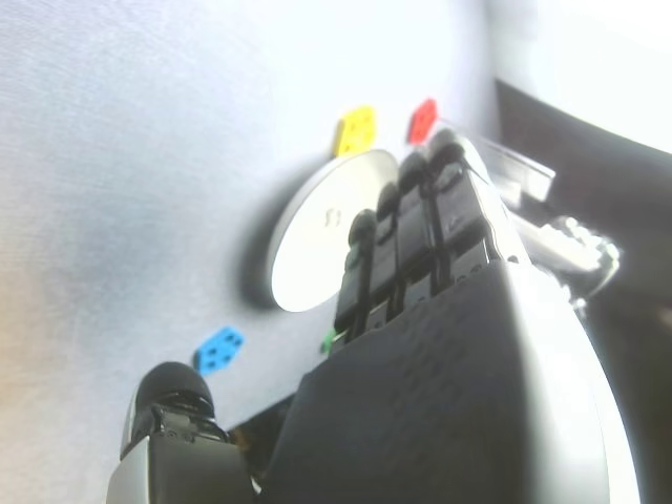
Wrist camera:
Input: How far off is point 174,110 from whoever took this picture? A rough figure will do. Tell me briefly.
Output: Close to 17 cm.
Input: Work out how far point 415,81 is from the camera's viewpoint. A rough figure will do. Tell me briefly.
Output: 34 cm or so.
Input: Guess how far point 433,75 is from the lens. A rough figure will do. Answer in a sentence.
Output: I'd say 37 cm.
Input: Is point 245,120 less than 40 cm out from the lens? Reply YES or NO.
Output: YES.
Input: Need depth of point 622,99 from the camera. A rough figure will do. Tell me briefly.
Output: Roughly 43 cm.
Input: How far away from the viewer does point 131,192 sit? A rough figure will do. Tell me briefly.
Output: Approximately 17 cm.
